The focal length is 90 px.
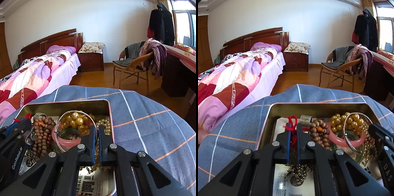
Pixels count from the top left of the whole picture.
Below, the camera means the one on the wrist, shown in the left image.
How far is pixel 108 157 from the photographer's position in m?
0.07

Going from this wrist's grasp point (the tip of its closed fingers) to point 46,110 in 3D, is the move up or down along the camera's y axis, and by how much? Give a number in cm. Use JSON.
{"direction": "up", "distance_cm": 2.0}

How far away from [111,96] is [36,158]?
207 mm

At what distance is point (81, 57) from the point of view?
1.78 meters

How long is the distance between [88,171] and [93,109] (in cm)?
11.0

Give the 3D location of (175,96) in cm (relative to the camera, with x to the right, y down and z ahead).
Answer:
(123.4, -4.1, 110.7)

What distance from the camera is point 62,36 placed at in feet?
5.48

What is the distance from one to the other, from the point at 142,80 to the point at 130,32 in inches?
49.75

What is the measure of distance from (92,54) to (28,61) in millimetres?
1432

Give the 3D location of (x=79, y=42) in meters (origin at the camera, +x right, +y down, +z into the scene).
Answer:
(-0.381, -1.212, 1.720)

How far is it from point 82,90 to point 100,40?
6.866 ft

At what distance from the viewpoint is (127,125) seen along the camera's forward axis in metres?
0.16

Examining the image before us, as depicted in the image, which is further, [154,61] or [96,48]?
[96,48]

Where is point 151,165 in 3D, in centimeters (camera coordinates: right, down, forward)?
(4.2, 5.0, 4.7)

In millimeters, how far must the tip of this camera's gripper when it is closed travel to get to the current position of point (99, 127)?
16

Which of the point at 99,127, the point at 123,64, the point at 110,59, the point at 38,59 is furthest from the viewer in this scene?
the point at 110,59

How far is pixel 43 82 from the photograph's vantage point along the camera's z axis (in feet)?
2.10

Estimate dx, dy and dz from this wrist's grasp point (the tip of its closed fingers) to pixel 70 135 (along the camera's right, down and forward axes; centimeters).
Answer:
(-4.0, 1.2, 0.2)

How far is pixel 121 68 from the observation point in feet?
3.22

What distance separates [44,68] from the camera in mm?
733

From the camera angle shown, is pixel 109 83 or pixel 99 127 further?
pixel 109 83

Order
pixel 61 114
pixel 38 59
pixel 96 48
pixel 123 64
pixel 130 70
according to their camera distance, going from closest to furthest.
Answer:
pixel 61 114 < pixel 130 70 < pixel 123 64 < pixel 38 59 < pixel 96 48

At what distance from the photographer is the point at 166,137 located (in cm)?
12.2

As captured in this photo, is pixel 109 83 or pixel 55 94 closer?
pixel 55 94

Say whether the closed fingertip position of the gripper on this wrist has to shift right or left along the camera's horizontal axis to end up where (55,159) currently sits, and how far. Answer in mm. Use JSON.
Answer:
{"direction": "left", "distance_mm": 31}

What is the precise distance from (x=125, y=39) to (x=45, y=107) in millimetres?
2309

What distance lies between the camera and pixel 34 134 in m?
0.12
